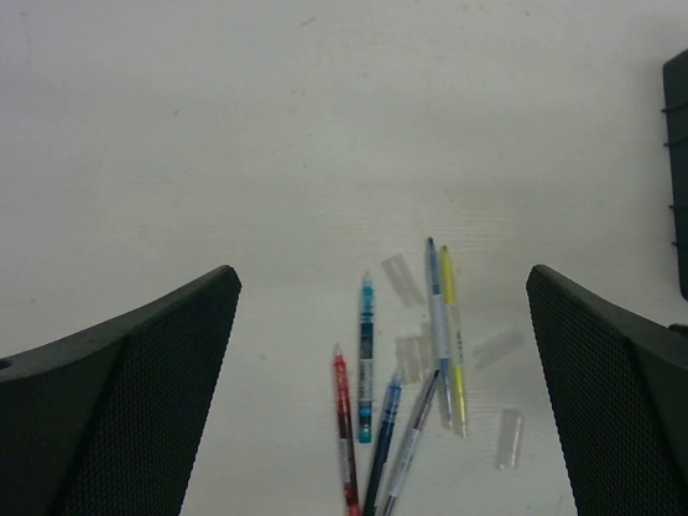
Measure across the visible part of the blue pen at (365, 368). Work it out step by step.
Real span ≈ 12.2 cm
Endpoints: (364, 442), (368, 273)
Span in pixels = √((368 - 364)² + (442 - 273)²) = 169 px
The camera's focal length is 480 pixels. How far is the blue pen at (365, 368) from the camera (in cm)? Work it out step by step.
Distance = focal length · real span / span in pixels = 480 · 12.2 / 169 = 34.7 cm
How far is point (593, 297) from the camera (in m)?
0.12
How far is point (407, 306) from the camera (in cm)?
37.0
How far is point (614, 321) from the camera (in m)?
0.10
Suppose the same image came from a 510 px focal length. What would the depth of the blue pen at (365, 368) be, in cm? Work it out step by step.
Distance = focal length · real span / span in pixels = 510 · 12.2 / 169 = 36.8 cm
